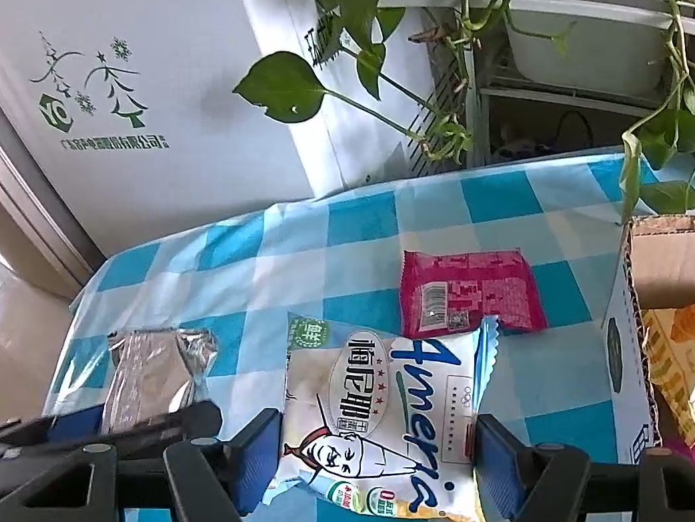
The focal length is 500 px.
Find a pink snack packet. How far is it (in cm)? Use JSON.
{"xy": [446, 292], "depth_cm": 30.2}
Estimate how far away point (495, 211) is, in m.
0.370
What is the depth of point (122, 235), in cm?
65.2
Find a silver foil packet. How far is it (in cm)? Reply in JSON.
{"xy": [161, 368], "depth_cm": 22.6}
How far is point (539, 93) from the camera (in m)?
0.540
